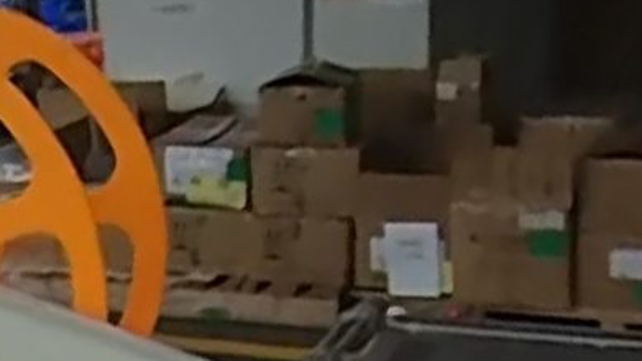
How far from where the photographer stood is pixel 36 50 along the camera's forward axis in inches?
33.70

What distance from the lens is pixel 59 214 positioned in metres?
0.77

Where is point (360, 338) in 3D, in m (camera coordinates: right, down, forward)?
(0.026, 0.105, 0.842)

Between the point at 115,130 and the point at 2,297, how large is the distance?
14.2 cm

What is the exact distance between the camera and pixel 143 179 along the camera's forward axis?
854 mm

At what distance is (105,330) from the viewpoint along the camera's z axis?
0.77 m

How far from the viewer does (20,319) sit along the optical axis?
80.1 centimetres

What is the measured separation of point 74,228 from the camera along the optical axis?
2.540ft

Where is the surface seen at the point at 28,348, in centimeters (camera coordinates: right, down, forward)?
(-18.6, 10.7, 79.7)

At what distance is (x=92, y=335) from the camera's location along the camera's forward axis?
2.534 ft

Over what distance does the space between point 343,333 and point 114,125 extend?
0.697ft

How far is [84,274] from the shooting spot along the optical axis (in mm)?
787

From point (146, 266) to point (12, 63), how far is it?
169mm

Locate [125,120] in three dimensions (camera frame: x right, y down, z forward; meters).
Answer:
(-0.134, -0.041, 0.865)

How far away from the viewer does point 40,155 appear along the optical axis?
0.77m
